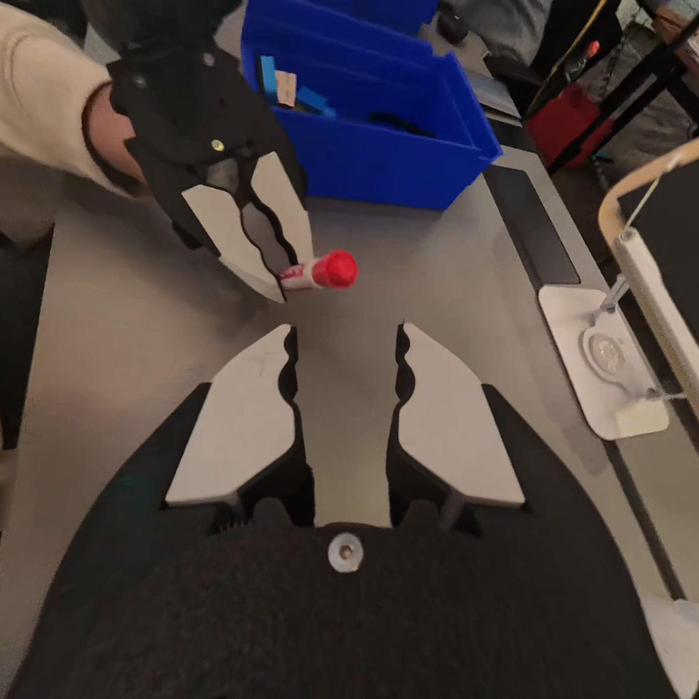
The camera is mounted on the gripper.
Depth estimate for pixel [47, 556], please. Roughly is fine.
19 cm, roughly.
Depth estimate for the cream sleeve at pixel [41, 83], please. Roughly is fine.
20 cm, roughly.
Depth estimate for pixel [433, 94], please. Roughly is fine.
46 cm, roughly.
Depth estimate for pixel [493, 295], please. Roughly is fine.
42 cm, roughly.
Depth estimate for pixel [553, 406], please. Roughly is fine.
37 cm, roughly.
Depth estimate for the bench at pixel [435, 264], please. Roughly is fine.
40 cm, roughly.
